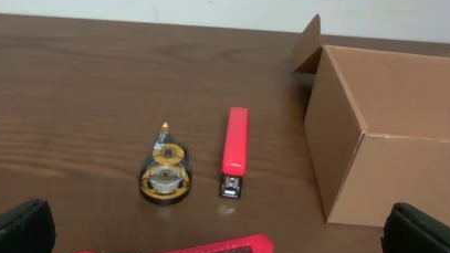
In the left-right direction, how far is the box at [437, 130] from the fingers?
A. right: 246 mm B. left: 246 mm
A
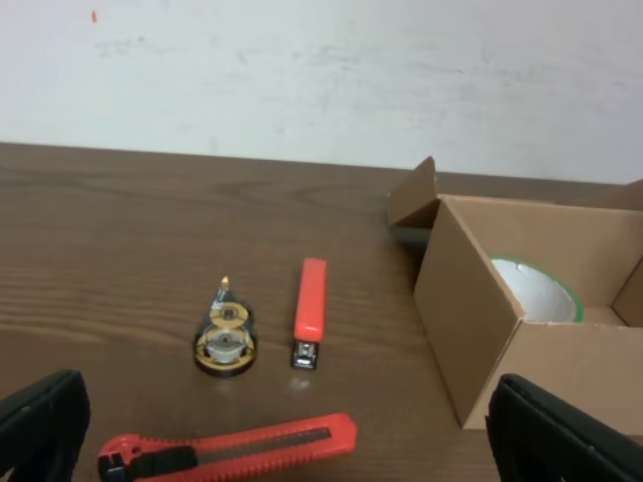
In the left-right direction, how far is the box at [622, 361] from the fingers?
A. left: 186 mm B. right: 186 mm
B
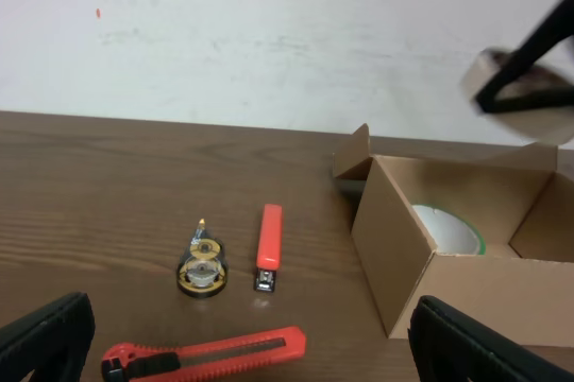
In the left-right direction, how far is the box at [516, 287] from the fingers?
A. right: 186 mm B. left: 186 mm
A
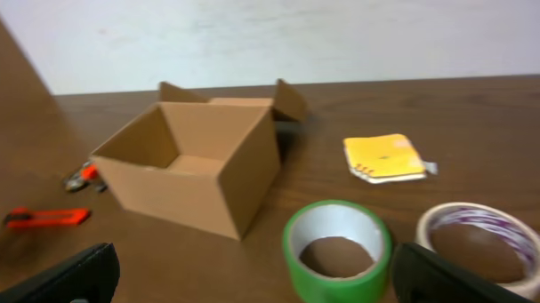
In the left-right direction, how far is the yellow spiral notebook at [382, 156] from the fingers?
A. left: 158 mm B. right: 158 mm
B
